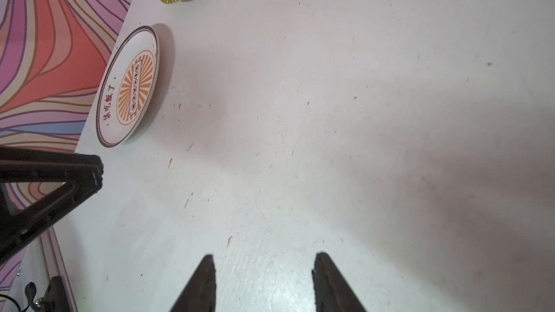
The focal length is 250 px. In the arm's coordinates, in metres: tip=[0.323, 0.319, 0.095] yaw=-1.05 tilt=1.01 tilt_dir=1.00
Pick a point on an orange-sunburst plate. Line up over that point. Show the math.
Orange-sunburst plate: at (130, 78)
Going straight down, the gripper lands at: (276, 270)
Error right in the picture ≈ -0.324 m
Error up in the picture ≈ 0.226 m
Picture right, in the arm's axes = (cos(yaw), sin(yaw)) = (cos(-1.05), sin(-1.05)) = (0.498, -0.867)
Picture up, in the arm's axes = (-sin(yaw), cos(yaw)) = (0.867, 0.498)
Move = error right × picture right + error up × picture up = -0.324 × (0.498, -0.867) + 0.226 × (0.867, 0.498) = (0.035, 0.393) m
Target = tip + move = (0.323, 0.319) + (0.035, 0.393) = (0.358, 0.712) m
Distance to move = √(0.035² + 0.393²) = 0.395 m
Lined up already (within 0.02 m)? 0.395 ≥ 0.02, so no
